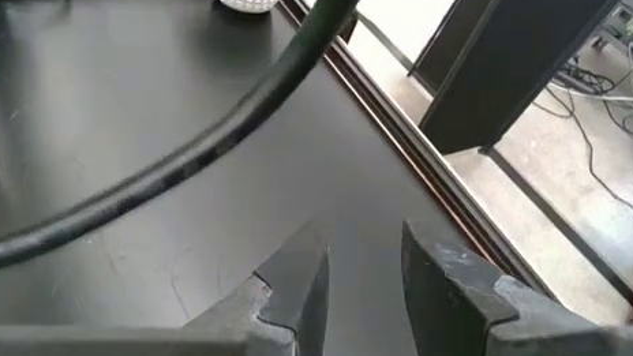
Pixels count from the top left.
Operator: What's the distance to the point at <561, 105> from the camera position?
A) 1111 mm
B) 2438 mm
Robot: B
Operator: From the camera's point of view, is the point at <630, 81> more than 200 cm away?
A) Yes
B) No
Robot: A
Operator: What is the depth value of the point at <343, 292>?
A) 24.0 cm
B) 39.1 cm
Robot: B
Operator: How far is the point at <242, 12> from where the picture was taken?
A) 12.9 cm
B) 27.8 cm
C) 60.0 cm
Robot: C
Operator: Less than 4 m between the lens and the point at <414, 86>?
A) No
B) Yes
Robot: B
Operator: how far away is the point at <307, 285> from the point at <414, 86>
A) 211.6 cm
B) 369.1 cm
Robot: A
